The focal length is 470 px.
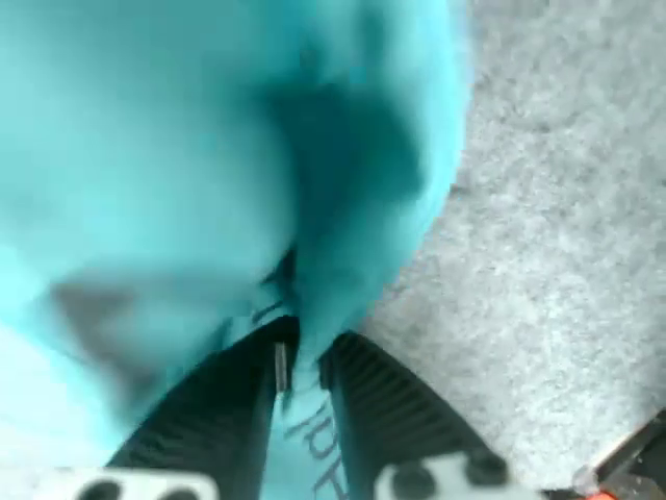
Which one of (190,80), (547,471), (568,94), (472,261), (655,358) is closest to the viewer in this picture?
(190,80)

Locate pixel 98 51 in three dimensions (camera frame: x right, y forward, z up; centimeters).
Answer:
(-6.2, 12.6, 5.3)

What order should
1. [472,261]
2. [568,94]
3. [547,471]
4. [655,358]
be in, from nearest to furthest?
[568,94] < [472,261] < [655,358] < [547,471]

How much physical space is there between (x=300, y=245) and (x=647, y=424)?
19.9 cm

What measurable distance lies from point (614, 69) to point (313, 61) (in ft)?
0.315

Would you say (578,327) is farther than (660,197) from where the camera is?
Yes

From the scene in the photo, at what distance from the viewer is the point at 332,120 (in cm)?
14.0

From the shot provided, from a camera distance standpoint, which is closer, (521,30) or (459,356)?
(521,30)

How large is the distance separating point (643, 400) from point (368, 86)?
0.656 feet

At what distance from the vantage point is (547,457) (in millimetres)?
238

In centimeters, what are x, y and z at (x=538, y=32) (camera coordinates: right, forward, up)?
(6.3, 14.3, 6.6)

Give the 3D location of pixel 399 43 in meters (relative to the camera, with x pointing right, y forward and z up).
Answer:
(0.018, 0.128, 0.057)

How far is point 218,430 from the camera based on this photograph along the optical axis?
0.090 m

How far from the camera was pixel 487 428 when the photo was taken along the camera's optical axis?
0.743 feet

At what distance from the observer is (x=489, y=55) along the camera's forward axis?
14.6cm

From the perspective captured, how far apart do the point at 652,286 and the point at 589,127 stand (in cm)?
7.8

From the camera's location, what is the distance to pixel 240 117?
0.454 feet

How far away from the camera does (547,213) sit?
0.173m

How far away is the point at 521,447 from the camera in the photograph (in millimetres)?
233

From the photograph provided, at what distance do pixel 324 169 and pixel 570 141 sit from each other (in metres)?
0.085

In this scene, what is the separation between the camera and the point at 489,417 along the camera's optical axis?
8.76 inches

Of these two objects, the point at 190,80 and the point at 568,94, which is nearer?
the point at 190,80

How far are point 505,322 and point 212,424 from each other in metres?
0.142
